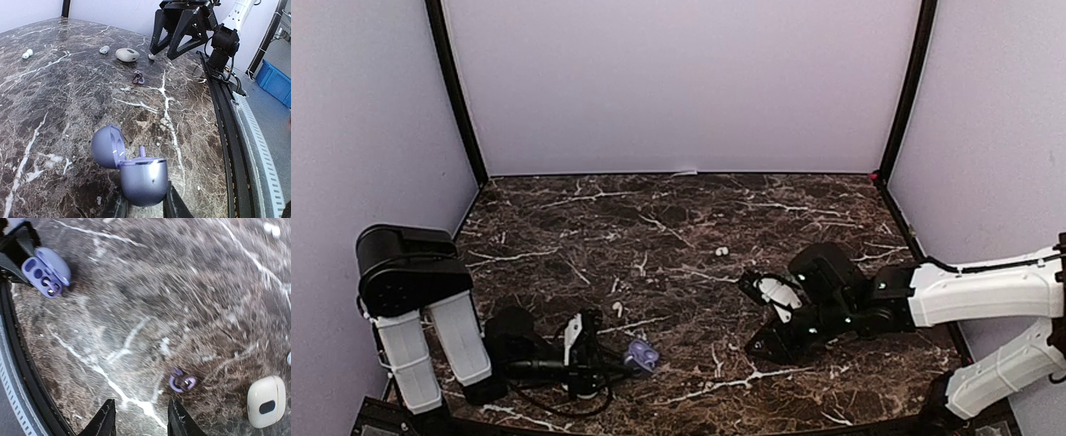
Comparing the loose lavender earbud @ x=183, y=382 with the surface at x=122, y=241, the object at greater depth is the surface at x=122, y=241.
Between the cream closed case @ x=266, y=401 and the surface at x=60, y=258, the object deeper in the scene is the surface at x=60, y=258.
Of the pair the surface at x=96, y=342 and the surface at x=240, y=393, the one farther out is the surface at x=96, y=342.
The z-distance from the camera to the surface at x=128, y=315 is 17.7cm.
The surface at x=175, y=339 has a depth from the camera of 15.9cm.
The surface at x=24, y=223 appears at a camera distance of 16.0cm.
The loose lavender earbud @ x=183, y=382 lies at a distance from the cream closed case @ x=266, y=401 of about 9.0cm.
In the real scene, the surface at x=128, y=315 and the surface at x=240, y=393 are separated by 15.2cm, point to point.
